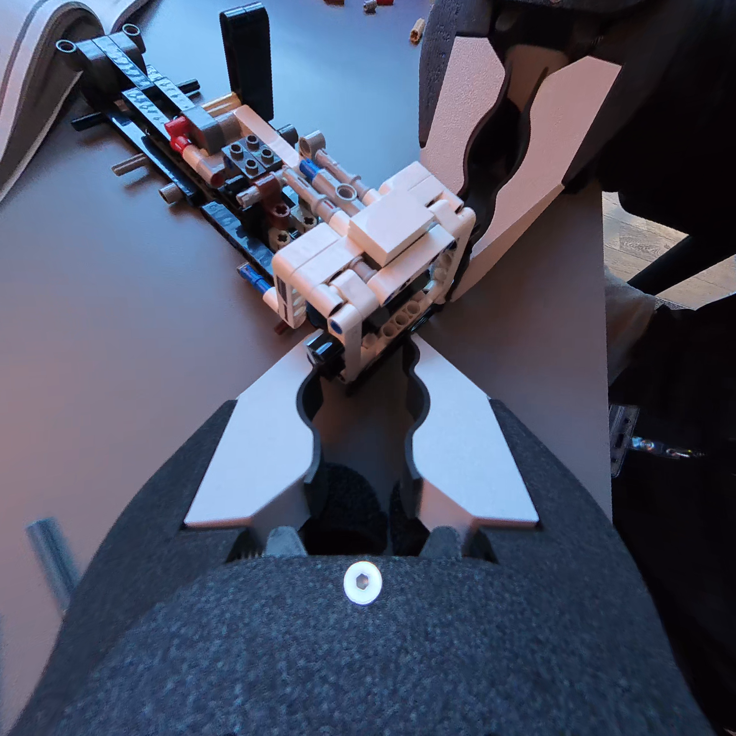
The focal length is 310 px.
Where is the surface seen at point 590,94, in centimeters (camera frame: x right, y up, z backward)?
(8.5, 10.5, -11.9)

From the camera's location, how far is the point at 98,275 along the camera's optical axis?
141 mm

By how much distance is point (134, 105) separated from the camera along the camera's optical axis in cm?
14.0

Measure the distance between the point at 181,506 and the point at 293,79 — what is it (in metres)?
0.253

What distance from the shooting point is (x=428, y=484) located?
0.229ft

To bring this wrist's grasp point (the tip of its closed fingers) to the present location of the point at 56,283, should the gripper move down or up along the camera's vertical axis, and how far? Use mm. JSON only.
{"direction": "up", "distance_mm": 23}

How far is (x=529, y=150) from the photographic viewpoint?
0.128 meters

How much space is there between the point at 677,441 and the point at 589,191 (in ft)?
0.766

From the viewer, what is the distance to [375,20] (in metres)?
0.231

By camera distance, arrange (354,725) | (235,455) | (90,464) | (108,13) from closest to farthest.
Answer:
(354,725)
(235,455)
(90,464)
(108,13)

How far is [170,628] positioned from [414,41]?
1.128 feet

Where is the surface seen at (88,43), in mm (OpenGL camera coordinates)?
(-128, 149, -142)

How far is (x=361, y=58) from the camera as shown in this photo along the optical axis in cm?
21.7

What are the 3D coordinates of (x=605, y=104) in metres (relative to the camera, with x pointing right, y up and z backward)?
(0.091, 0.101, -0.118)

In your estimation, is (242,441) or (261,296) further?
(261,296)

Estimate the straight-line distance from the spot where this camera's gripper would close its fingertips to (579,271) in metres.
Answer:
0.155

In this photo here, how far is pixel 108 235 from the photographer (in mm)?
147

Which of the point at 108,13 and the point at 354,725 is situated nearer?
the point at 354,725

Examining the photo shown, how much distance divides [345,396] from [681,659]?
37.9 centimetres

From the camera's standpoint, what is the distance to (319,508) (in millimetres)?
79

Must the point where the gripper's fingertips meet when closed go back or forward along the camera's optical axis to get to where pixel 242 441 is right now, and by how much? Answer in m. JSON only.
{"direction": "back", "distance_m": 0.072}

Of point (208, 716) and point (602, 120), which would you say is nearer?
point (208, 716)

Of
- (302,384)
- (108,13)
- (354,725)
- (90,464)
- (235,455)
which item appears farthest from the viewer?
(108,13)

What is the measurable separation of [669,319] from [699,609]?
0.288 meters

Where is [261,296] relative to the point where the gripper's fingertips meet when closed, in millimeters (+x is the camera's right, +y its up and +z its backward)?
(-53, 21, -1)

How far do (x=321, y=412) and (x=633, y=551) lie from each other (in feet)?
1.085

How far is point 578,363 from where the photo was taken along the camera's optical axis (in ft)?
0.596
